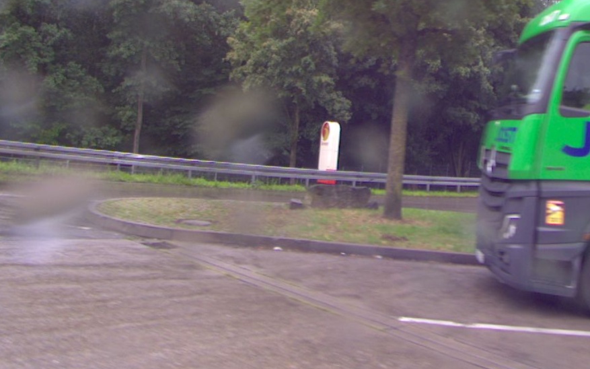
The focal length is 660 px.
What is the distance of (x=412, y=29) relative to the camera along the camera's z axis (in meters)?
12.1

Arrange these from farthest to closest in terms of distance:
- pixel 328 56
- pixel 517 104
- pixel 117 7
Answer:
pixel 117 7
pixel 328 56
pixel 517 104

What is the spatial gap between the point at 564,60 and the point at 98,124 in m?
35.0

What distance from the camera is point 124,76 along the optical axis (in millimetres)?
37595

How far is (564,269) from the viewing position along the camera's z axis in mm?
6875

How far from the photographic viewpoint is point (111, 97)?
34502 millimetres

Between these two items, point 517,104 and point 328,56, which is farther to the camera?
point 328,56

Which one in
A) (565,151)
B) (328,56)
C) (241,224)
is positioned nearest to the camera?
(565,151)

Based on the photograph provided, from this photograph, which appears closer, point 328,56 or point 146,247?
point 146,247

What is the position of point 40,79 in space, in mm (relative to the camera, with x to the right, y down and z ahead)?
(-11615, -4748, 33653)

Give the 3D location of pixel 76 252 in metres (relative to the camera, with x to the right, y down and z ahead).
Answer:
(-2.51, 0.76, 8.45)

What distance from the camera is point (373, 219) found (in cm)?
1193

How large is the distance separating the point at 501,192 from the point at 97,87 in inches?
1072

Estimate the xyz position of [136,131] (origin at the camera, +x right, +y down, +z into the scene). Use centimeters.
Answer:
(-737, -246, 3379)

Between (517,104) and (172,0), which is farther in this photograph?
(172,0)

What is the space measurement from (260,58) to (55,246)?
62.3 feet

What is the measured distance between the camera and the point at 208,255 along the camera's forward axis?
9.10 meters

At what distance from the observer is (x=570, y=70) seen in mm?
6645

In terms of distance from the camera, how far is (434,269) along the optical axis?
9.11 meters

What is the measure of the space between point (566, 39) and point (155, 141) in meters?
29.8

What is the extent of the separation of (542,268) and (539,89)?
188 centimetres

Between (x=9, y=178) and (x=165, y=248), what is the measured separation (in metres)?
11.1

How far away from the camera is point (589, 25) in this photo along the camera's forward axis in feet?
21.5
